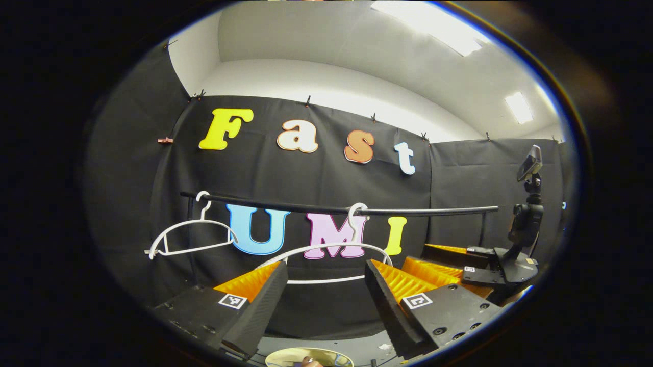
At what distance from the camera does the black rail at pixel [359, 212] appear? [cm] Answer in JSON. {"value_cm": 32}
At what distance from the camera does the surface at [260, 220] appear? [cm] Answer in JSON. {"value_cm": 73}
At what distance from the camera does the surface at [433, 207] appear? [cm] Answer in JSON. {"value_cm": 95}
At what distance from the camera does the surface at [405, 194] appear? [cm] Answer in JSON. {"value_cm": 97}
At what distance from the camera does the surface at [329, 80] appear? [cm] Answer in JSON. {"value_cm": 151}
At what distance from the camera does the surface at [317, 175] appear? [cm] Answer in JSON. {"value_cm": 90}
